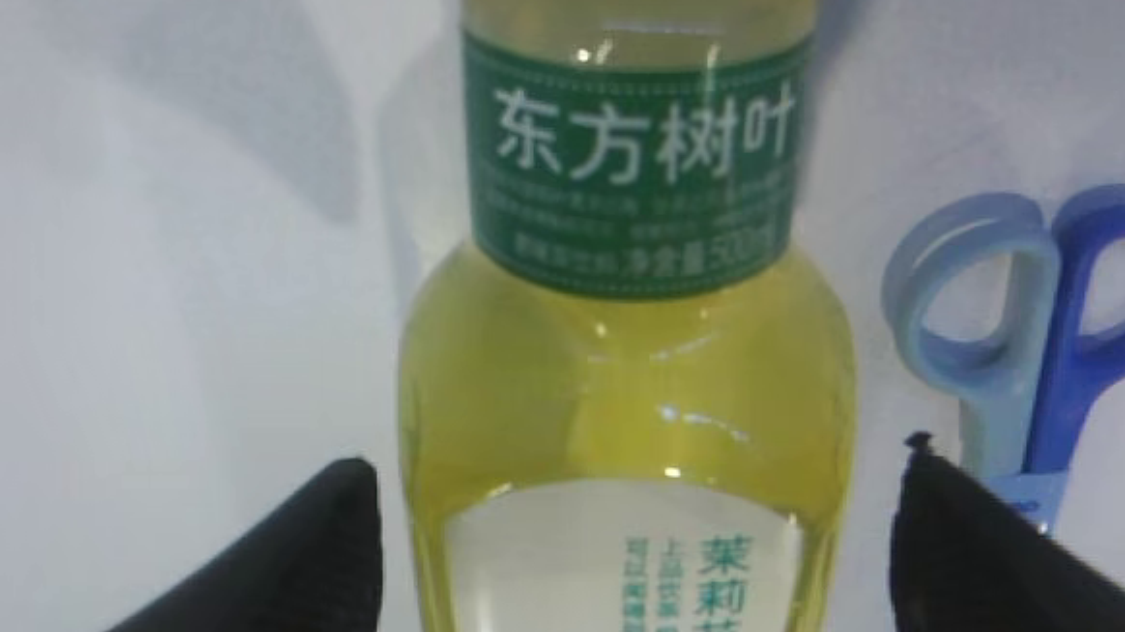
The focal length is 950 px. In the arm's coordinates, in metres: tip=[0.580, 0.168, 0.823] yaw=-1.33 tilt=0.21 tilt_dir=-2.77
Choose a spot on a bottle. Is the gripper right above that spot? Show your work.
Bottle: pixel (629, 364)
Spot straight below the gripper: (637, 525)
Offset right in the image ~ -0.002 m
Offset up in the image ~ 0.025 m
Image right, in the arm's axes = (cos(yaw), sin(yaw)) = (cos(-1.33), sin(-1.33)) = (0.238, -0.971)
Image up, in the arm's axes = (-sin(yaw), cos(yaw)) = (0.971, 0.238)
Move = offset right * image right + offset up * image up = -0.002 * (0.238, -0.971) + 0.025 * (0.971, 0.238) = (0.024, 0.008) m
New position = tip + move = (0.580, 0.168) + (0.024, 0.008) = (0.604, 0.176) m
Length of the move = sqrt(0.024**2 + 0.008**2) = 0.025 m
Lined up (within 0.02 m)? 0.025 >= 0.02, so no
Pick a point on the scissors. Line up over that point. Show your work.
Scissors: pixel (1029, 383)
Spot straight below the gripper: (637, 525)
Offset right in the image ~ 0.072 m
Offset up in the image ~ -0.017 m (measured parallel to the ground, though from here the point appears above the landing spot)
Image right, in the arm's axes = (cos(yaw), sin(yaw)) = (cos(-1.33), sin(-1.33)) = (0.238, -0.971)
Image up, in the arm's axes = (-sin(yaw), cos(yaw)) = (0.971, 0.238)
Move = offset right * image right + offset up * image up = 0.072 * (0.238, -0.971) + (-0.017) * (0.971, 0.238) = (0.001, -0.074) m
New position = tip + move = (0.580, 0.168) + (0.001, -0.074) = (0.581, 0.094) m
Length of the move = sqrt(0.001**2 + (-0.074)**2) = 0.074 m
Already lined up (within 0.02 m)? 0.074 >= 0.02, so no
